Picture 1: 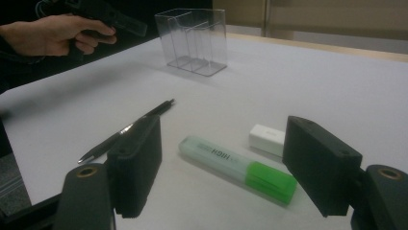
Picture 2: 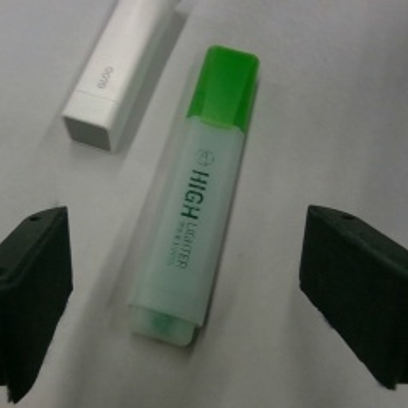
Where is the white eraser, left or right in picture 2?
Left.
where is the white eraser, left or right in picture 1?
Right.
